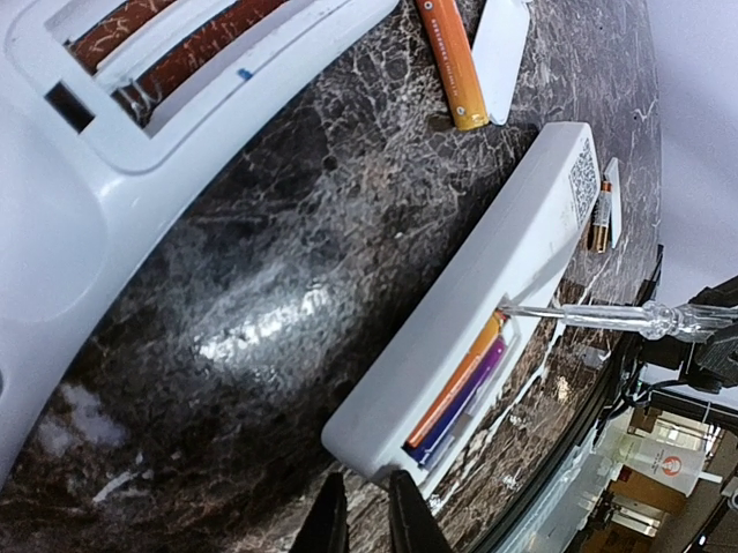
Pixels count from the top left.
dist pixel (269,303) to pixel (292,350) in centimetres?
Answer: Around 1.3cm, point to point.
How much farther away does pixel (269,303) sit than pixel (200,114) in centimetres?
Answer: Close to 3.5cm.
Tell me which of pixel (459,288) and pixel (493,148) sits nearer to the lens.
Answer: Pixel (459,288) is nearer the lens.
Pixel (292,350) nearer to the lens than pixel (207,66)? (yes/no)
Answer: No
